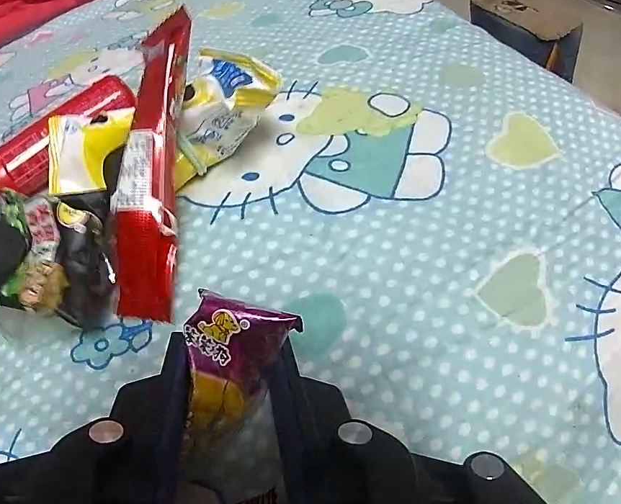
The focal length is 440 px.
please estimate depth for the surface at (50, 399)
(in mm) 122 mm
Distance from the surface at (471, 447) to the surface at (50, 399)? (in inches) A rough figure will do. 5 in
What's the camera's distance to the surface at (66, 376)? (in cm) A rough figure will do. 13 cm
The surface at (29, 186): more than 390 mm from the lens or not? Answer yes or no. No
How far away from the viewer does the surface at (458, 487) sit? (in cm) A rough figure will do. 7 cm
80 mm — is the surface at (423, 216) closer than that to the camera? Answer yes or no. No
